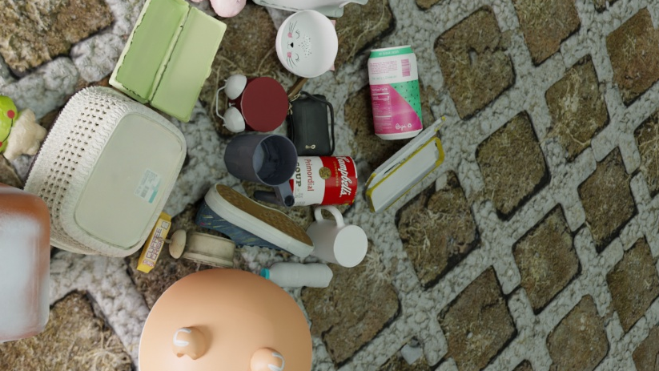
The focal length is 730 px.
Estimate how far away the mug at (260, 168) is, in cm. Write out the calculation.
Edges: (224, 161), (297, 161)
Actual span: about 12.1 cm
Span in pixels = 297 - 224 = 73 px
Distance = focal length * actual span / span in pixels = 730 * 12.1 / 73 = 121.0 cm
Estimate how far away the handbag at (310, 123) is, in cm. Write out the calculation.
Edges: (309, 92), (309, 156)
Actual span: about 11.1 cm
Span in pixels = 156 - 92 = 64 px
Distance = focal length * actual span / span in pixels = 730 * 11.1 / 64 = 126.6 cm
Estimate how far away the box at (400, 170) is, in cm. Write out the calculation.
Edges: (445, 117), (372, 211)
Actual span: about 22.6 cm
Span in pixels = sqrt((445 - 372)^2 + (211 - 117)^2) = 119 px
Distance = focal length * actual span / span in pixels = 730 * 22.6 / 119 = 138.6 cm
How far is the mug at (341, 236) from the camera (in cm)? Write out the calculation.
Edges: (334, 206), (334, 264)
Actual span: about 10.3 cm
Span in pixels = 264 - 206 = 58 px
Distance = focal length * actual span / span in pixels = 730 * 10.3 / 58 = 129.6 cm
